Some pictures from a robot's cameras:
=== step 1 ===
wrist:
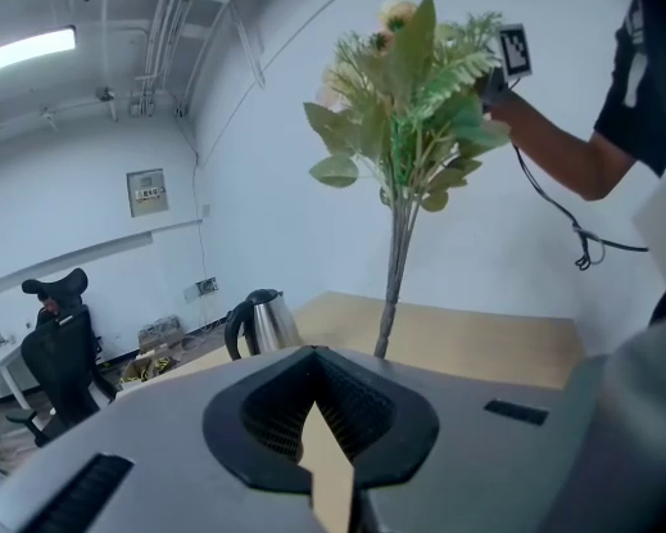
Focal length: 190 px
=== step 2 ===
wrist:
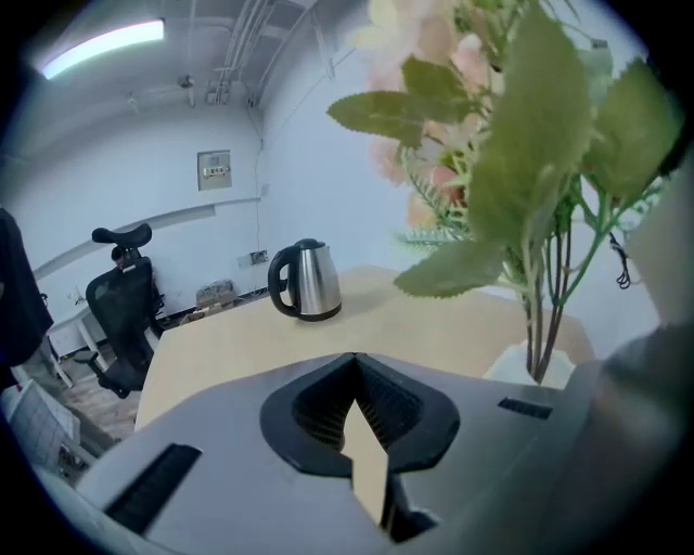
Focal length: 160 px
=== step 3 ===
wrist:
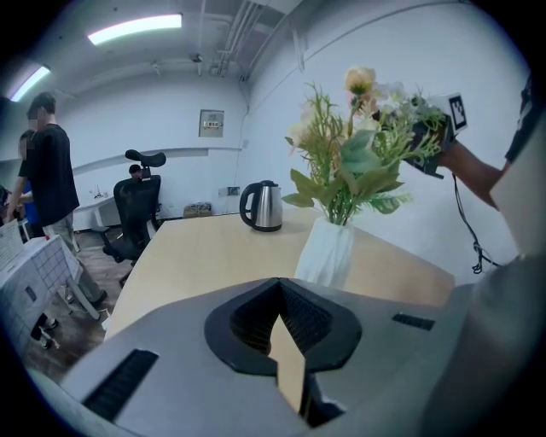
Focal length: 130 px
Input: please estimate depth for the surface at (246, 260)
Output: ~37.5 centimeters
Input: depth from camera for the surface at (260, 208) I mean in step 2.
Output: ~210.1 centimeters
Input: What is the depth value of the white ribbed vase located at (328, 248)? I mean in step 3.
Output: ~12.0 centimeters
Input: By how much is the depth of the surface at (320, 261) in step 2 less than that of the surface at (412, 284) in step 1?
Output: 27.3 centimeters
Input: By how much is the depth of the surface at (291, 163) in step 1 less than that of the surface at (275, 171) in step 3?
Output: 50.3 centimeters
